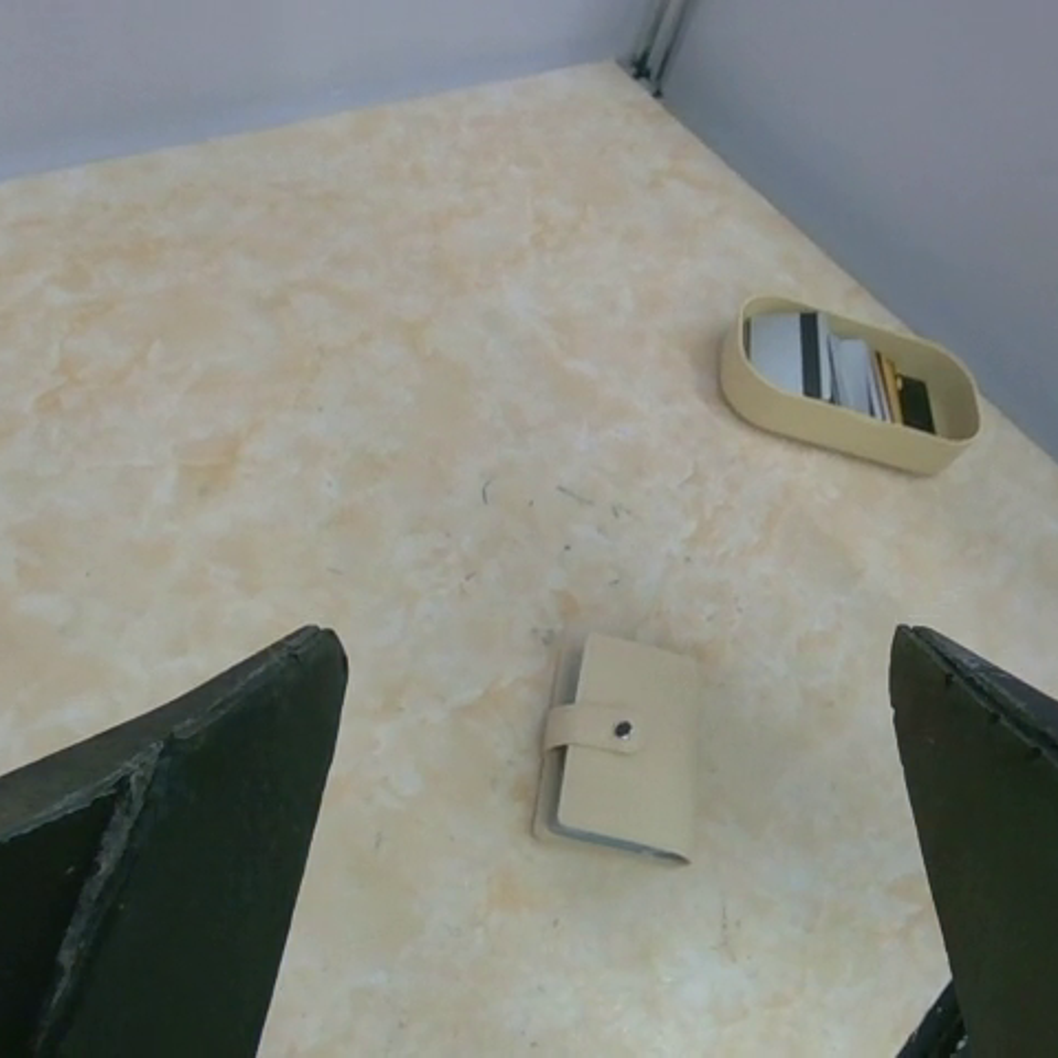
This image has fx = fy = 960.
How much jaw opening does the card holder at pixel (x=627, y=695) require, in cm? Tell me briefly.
Just about 7.6 centimetres.
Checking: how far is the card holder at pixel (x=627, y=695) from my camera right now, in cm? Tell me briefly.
Approximately 48.5 centimetres.
